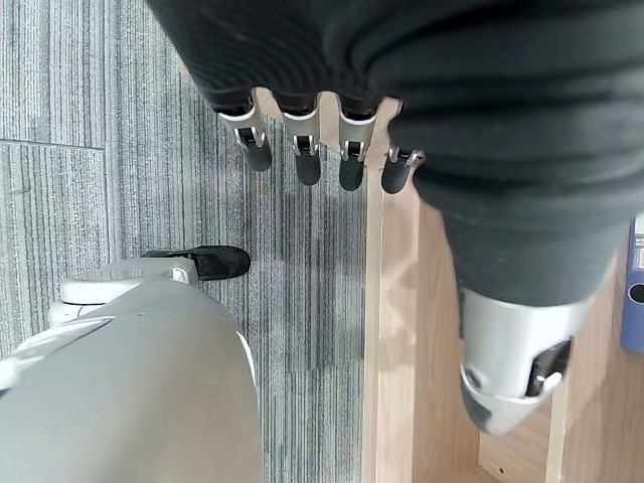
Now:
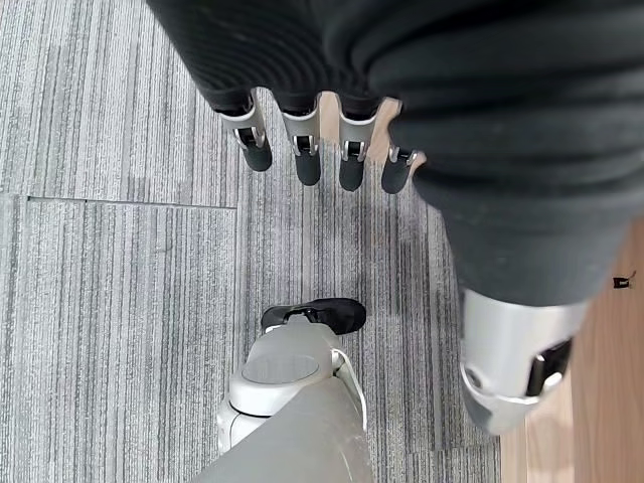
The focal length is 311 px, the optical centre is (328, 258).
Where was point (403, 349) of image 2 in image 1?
[285, 289]
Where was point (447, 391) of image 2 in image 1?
[322, 322]
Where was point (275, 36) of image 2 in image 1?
on the gripper
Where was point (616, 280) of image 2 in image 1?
hidden
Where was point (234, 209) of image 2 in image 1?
[102, 150]
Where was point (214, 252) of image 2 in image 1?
[81, 194]
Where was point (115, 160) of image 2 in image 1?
out of view
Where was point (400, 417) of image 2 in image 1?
[281, 345]
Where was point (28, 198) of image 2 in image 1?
out of view
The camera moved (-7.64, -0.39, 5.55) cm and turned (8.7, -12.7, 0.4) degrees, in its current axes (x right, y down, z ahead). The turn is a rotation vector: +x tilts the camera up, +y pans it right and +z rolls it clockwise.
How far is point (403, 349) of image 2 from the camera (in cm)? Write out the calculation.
Same point in image 1: (285, 289)
Lens distortion: small
Without the rotation = (285, 289) rotated by (-8.7, 12.7, -0.4) degrees = (355, 338)
Parallax in x = 355 - 403 = -48 px
Pixels from centre = 355 - 328 = 27 px
Depth = (focal length * move right - pixels from centre * move ahead) / parallax = (311 * (-7.64) - 27 * 5.55) / (-48) = (-2376.04 - 149.85) / (-48) = -2525.89 / (-48) = 52.6 cm
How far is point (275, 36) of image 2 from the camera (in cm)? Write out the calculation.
Same point in image 1: it moves with the camera, so can't triangulate
Depth ~ 6.1 cm
